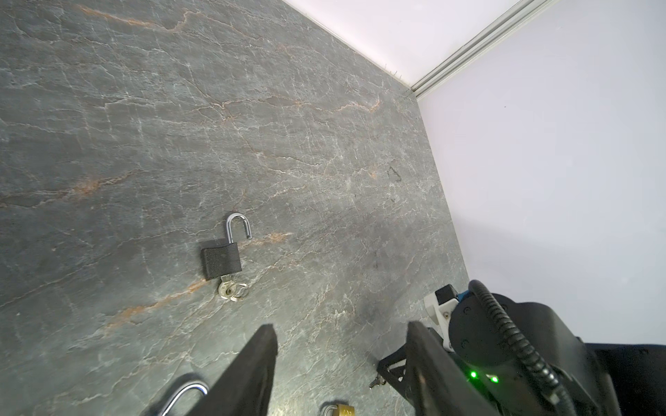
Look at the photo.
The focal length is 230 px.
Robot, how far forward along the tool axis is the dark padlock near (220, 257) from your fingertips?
11.9 centimetres
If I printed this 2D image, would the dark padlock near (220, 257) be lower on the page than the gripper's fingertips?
no
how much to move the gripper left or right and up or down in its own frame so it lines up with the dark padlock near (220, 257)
11.0 centimetres to the left and 5.5 centimetres down
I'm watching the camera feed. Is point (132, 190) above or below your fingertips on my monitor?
above
